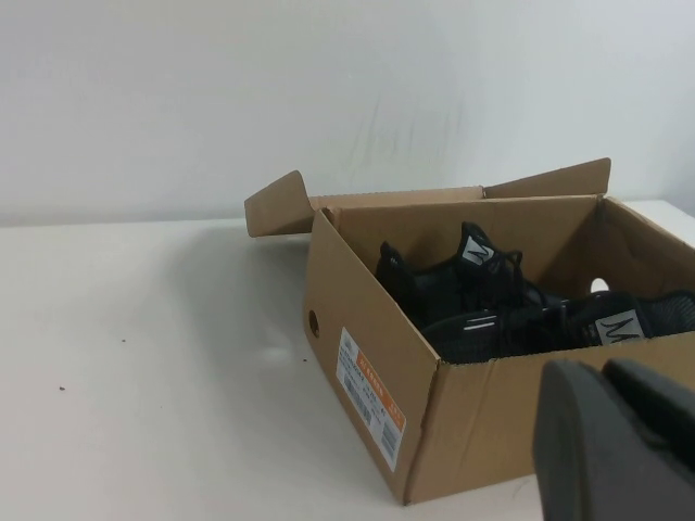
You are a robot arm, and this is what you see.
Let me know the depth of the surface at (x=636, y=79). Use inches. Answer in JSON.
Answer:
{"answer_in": 36.4}
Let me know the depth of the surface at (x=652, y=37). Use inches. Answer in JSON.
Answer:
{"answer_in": 35.0}
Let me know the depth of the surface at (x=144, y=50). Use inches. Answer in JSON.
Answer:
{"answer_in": 25.9}
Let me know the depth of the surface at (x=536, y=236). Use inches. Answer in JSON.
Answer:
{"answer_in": 25.9}
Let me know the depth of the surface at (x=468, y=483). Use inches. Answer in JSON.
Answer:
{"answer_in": 18.3}
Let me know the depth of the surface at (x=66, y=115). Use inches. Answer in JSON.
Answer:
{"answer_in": 26.2}
